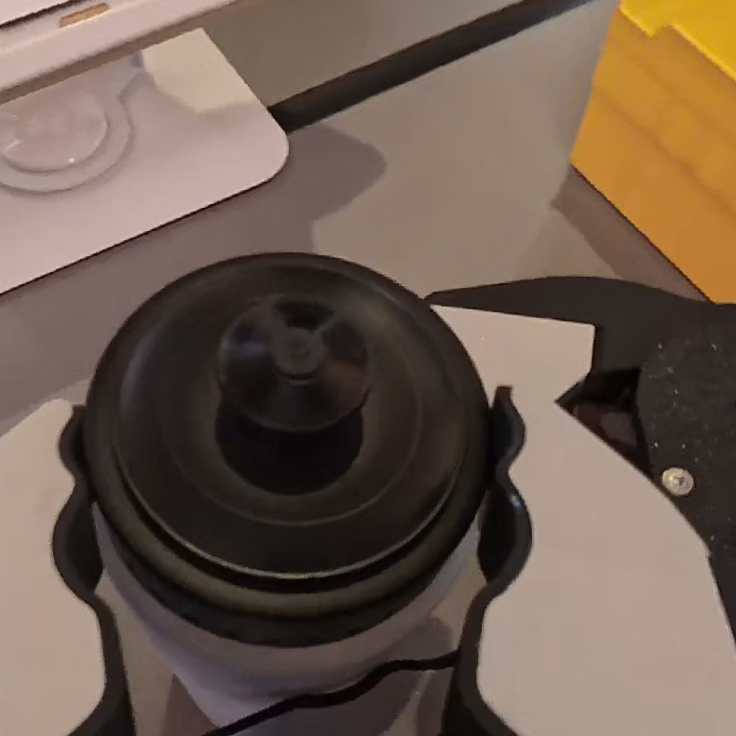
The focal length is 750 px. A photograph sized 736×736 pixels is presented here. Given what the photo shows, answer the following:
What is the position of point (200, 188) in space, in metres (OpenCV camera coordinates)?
(-0.093, -0.092, 0.406)

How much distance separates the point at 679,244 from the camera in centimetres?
40.6

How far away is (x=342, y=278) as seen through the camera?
126 millimetres

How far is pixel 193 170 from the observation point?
41.2 centimetres

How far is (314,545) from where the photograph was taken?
0.338 ft

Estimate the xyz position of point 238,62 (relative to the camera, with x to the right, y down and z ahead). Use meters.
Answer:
(-0.082, -0.177, 0.466)

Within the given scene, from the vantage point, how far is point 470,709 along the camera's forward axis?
0.069m

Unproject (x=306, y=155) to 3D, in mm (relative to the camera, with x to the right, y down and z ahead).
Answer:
(-39, -115, 433)

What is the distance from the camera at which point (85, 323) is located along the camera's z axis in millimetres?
358

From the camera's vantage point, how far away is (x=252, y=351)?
0.339 feet

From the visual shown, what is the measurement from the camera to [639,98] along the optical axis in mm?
384

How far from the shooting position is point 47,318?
1.173 ft
